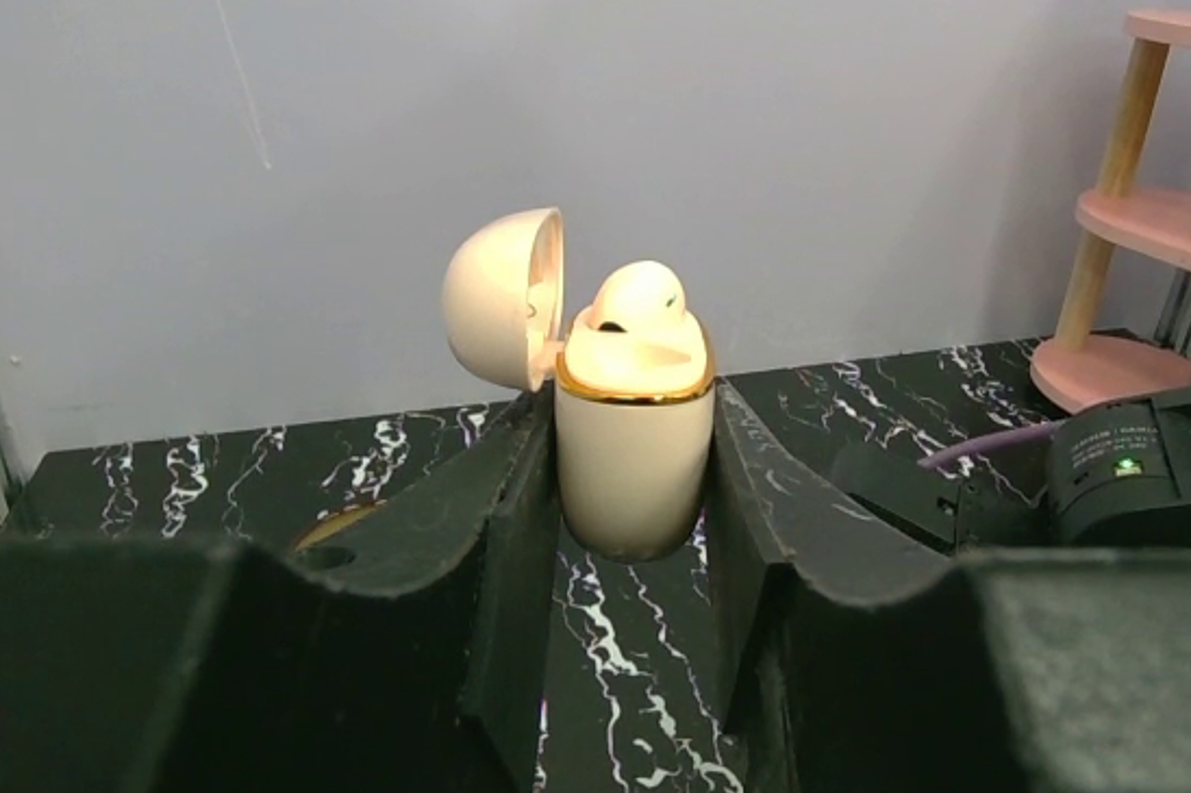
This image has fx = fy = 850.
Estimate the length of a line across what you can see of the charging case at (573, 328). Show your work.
Actual span ≈ 5.2 cm
Opposite edges: (501, 220), (697, 516)
Span in pixels = √((697 - 501)² + (516 - 220)²) = 355 px
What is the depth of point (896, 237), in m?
0.841
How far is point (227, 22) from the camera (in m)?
0.593
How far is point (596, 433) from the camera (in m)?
0.111
